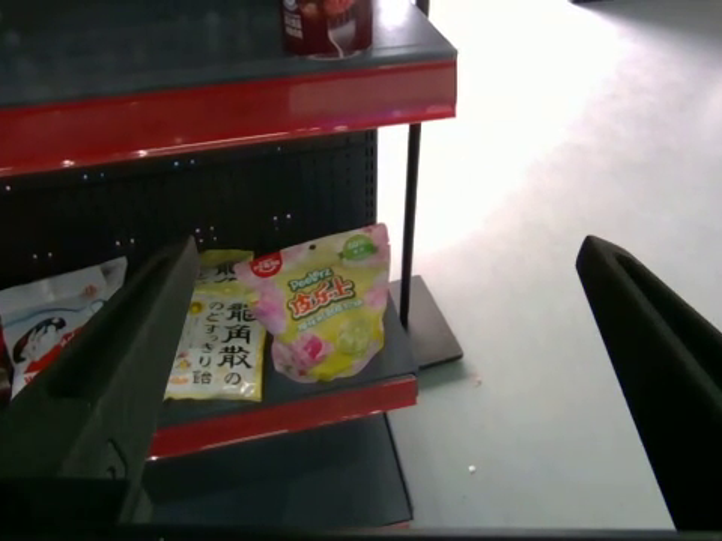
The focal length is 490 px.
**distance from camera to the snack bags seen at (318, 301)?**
584 millimetres.

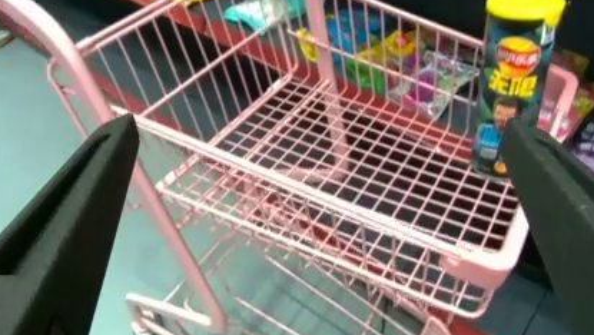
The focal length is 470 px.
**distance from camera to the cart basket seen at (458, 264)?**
354 millimetres.

